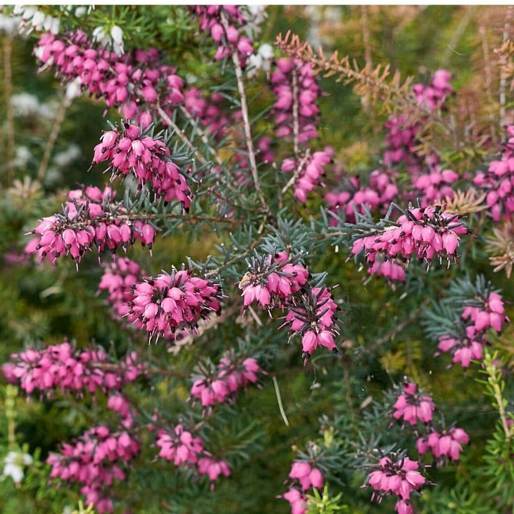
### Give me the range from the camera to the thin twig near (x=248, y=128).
13.3 inches

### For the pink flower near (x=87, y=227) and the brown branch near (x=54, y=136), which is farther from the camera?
The brown branch

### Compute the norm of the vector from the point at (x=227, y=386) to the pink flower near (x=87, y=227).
2.7 inches

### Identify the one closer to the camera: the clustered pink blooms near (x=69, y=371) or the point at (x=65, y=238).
The point at (x=65, y=238)

